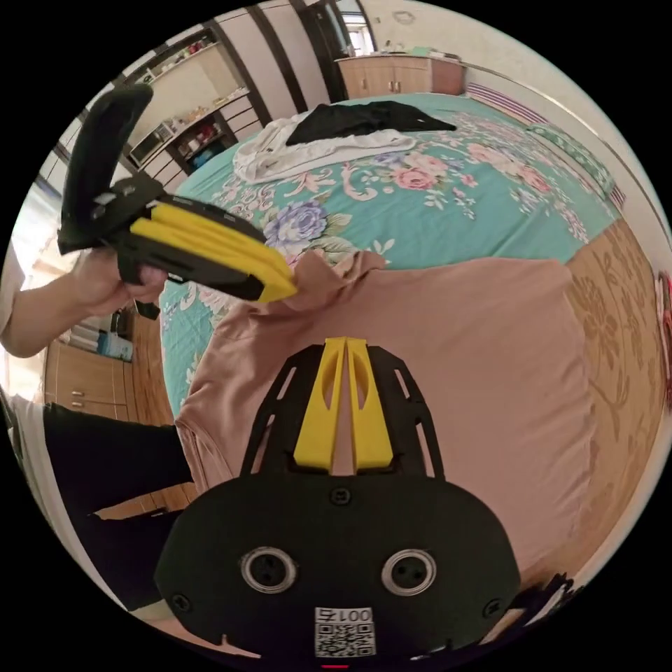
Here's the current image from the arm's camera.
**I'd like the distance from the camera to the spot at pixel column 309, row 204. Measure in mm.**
330 mm

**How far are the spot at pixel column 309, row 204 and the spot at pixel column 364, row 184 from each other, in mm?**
120 mm

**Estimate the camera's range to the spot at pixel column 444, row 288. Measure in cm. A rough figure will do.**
24 cm

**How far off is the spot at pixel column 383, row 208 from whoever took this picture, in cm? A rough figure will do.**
30 cm

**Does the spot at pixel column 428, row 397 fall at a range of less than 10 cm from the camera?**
no

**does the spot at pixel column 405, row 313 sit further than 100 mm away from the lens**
yes

